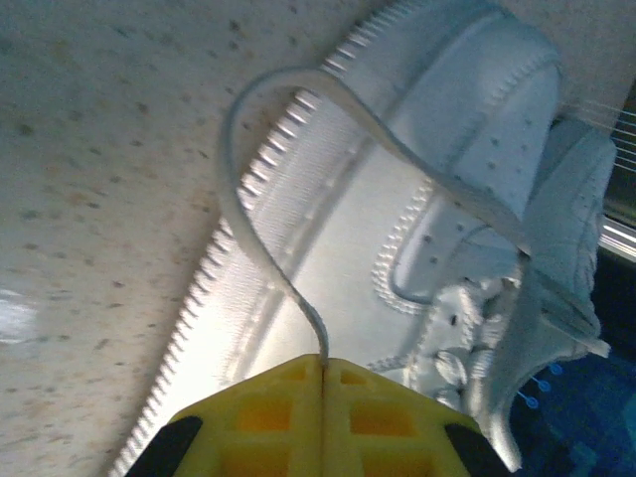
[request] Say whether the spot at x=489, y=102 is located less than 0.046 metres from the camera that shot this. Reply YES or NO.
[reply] NO.
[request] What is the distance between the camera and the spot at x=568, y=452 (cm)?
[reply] 62.6
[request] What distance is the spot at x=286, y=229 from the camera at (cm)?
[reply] 11.0
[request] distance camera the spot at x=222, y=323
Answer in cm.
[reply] 11.5
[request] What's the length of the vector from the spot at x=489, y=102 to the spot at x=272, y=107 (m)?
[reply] 0.064
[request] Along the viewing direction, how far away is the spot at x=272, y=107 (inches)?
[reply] 4.5
